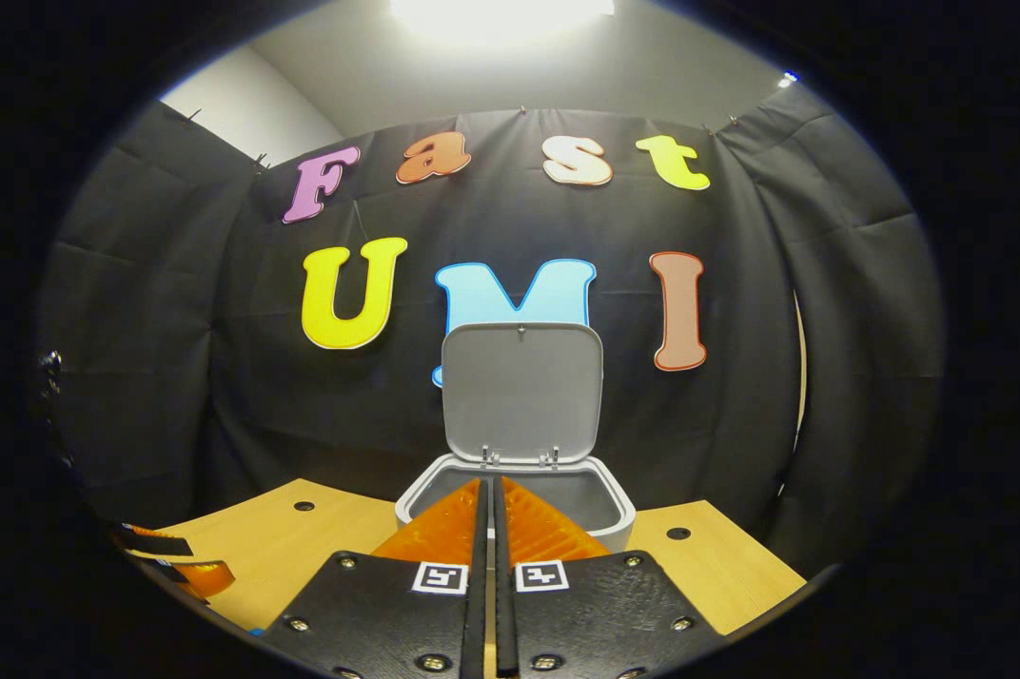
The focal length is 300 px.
<question>depth of the lid</question>
<answer>0.349 m</answer>
<question>Any idea how wide the lid is?</question>
<answer>0.191 m</answer>
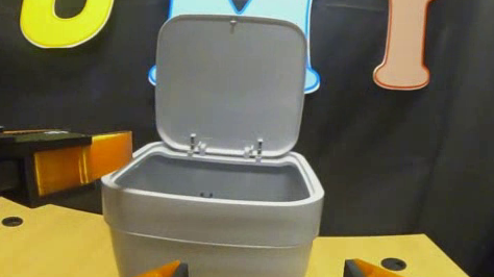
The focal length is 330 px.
<question>depth of the lid</question>
<answer>0.404 m</answer>
